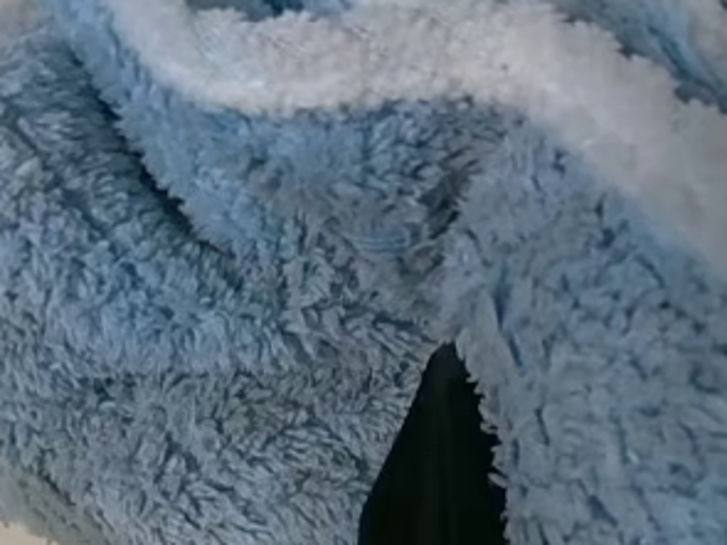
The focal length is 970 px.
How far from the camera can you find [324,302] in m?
0.12

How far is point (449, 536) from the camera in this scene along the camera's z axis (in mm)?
91

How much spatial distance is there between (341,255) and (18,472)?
5.0 cm

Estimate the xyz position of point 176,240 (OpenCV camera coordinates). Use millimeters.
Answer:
(-23, -4, 123)

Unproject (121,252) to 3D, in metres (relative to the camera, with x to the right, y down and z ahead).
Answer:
(-0.029, -0.002, 0.123)

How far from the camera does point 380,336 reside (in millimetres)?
119

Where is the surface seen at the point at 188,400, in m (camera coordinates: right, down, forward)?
(-0.021, 0.016, 0.124)

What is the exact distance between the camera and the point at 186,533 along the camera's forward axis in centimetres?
12.4

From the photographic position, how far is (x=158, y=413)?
0.411 ft

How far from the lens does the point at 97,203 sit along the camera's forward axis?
124 millimetres

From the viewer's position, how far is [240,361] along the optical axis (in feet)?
0.40

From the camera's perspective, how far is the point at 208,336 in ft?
0.40

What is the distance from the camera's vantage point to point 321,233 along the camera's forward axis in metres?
0.12
